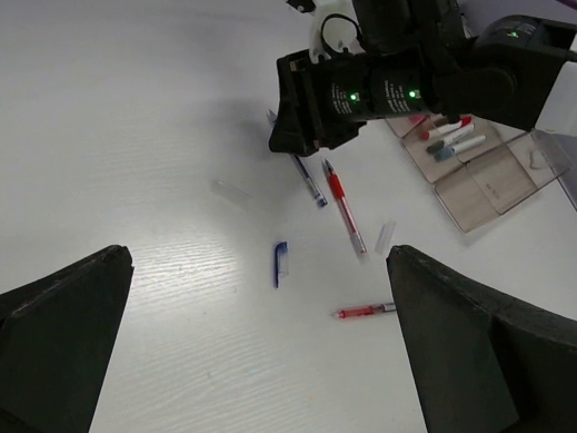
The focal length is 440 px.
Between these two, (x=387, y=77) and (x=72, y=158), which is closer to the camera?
(x=387, y=77)

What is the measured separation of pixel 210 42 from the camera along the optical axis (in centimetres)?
53.5

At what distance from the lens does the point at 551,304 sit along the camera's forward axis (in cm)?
59.8

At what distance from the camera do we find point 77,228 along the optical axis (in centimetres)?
37.2

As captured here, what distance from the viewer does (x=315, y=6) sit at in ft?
1.279

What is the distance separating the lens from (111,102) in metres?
0.439

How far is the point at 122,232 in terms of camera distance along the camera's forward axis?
0.388 meters

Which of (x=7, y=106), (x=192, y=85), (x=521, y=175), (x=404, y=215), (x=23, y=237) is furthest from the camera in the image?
(x=521, y=175)

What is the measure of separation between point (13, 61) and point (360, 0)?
336mm

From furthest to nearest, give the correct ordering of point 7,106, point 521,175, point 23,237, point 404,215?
point 521,175, point 404,215, point 7,106, point 23,237

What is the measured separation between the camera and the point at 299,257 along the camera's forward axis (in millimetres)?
457

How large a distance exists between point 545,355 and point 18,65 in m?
0.491

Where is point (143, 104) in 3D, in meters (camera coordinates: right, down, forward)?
(-0.154, -0.120, 0.456)

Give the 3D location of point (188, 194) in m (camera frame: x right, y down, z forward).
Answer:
(-0.100, -0.022, 0.433)

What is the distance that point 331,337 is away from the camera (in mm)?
433

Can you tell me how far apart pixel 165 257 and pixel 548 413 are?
14.24 inches

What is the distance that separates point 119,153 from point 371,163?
31.0 cm

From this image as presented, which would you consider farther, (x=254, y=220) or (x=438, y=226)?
(x=438, y=226)

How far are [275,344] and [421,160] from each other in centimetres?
34.3

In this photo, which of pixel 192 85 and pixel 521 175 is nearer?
pixel 192 85

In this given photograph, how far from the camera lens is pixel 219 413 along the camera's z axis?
359 millimetres

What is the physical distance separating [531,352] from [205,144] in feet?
1.409

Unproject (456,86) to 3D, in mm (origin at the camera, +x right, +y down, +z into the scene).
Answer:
(123, -95, 319)
